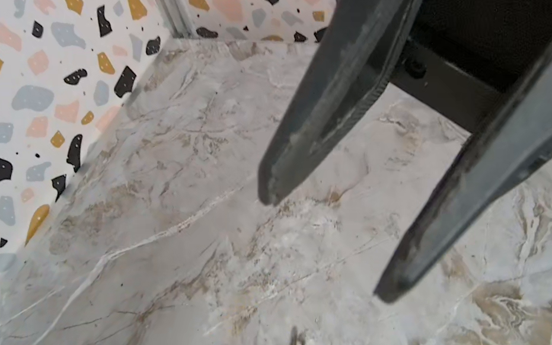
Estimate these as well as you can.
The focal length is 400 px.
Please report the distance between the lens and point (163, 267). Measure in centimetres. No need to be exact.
48
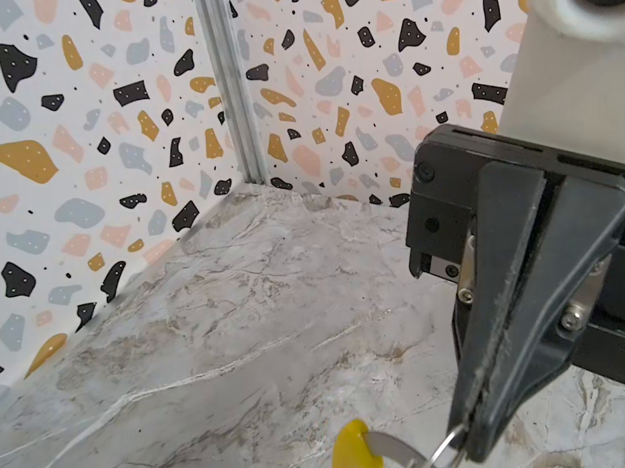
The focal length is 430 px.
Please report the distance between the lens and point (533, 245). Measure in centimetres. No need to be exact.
11
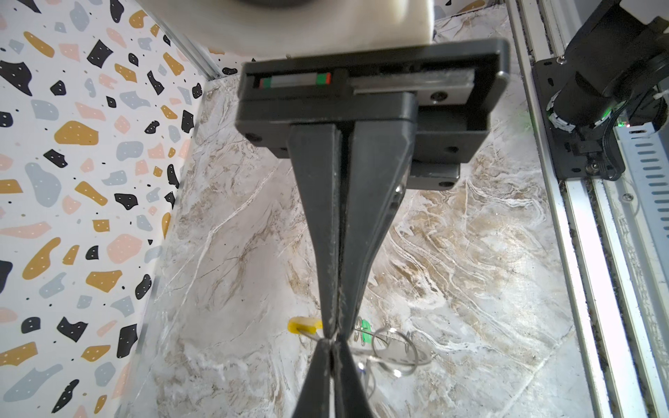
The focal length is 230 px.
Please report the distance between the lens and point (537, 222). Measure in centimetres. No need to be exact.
33
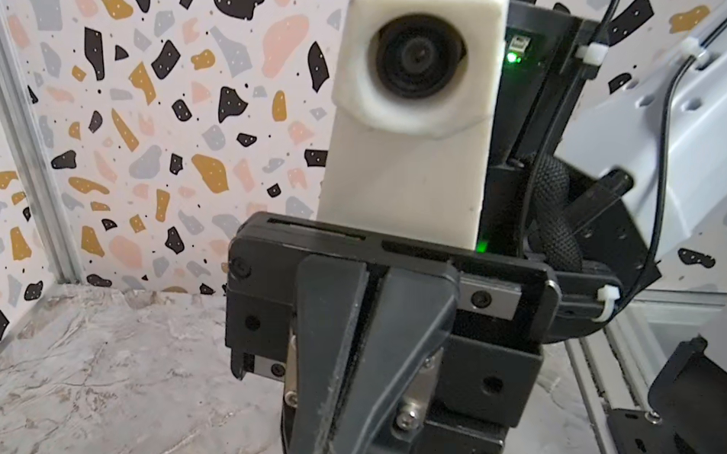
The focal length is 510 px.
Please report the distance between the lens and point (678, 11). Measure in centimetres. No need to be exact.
64
